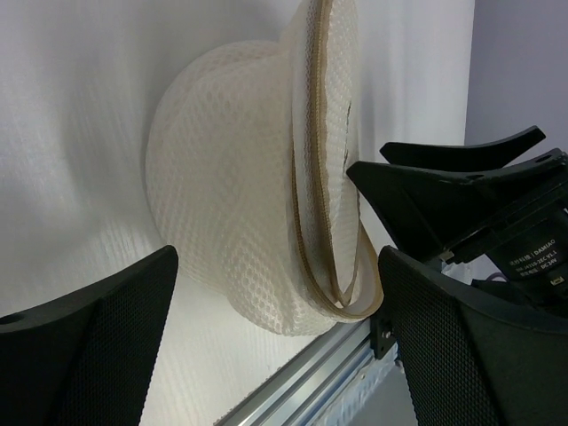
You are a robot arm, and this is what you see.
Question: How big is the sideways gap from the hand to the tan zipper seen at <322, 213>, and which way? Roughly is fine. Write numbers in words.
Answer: right by seventeen millimetres

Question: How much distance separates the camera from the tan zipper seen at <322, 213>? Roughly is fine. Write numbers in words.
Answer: one hundred twenty-six millimetres

